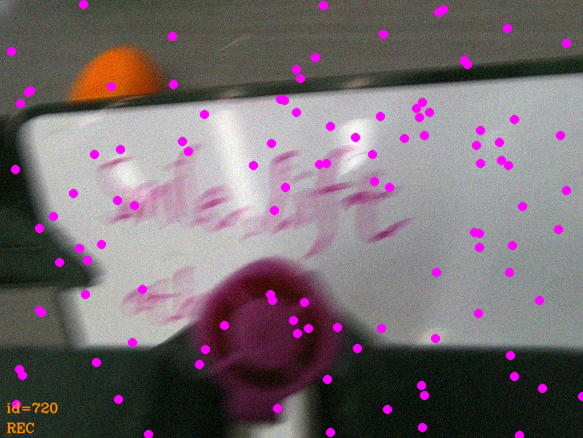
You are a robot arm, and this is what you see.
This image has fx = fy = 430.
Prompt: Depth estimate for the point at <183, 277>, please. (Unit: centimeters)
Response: Its depth is about 22.6 cm.

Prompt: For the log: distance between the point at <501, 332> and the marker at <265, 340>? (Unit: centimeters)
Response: They're about 15.2 cm apart.

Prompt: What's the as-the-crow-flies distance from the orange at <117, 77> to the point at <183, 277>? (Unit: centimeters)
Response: About 23.8 cm apart.

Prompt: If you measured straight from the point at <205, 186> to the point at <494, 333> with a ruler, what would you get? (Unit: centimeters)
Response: I get 14.4 cm.

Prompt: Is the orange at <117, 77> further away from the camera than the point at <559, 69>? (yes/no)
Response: yes

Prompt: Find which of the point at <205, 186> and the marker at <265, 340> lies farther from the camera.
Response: Looks like the point at <205, 186>.

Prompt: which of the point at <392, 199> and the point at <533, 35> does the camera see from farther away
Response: Probably the point at <533, 35>.

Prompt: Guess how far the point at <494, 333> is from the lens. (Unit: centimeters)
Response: 17.7 cm from the camera.

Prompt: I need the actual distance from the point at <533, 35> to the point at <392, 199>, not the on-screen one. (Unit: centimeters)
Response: Best guess: 22.0 cm.

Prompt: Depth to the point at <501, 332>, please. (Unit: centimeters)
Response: 17.5 cm from the camera.

